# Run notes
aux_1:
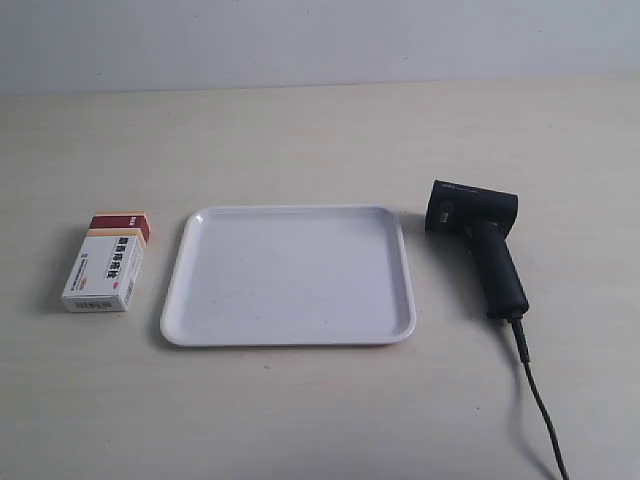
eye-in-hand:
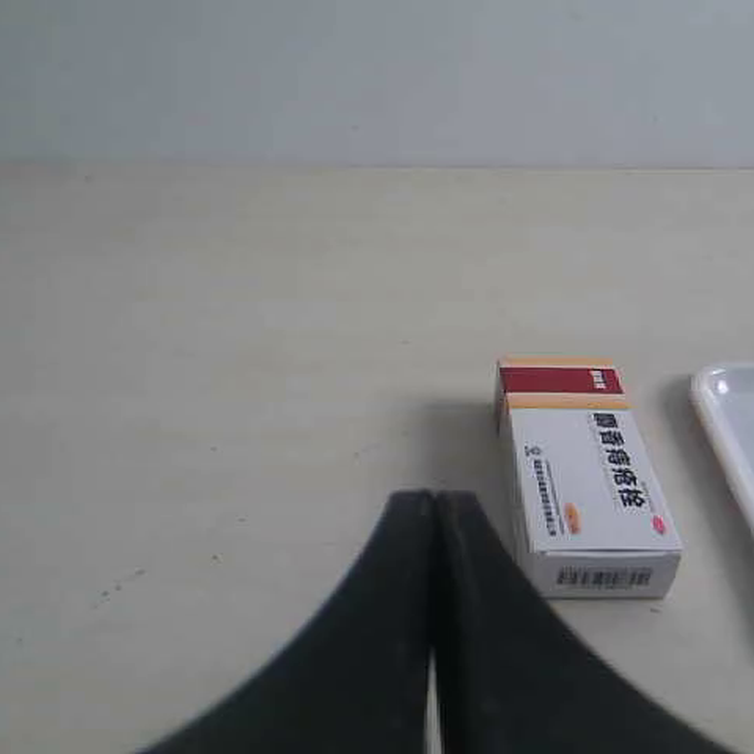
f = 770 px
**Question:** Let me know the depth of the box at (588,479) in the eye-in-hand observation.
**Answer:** 32.9 centimeters

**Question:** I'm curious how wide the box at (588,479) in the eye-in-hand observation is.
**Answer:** 6.1 centimeters

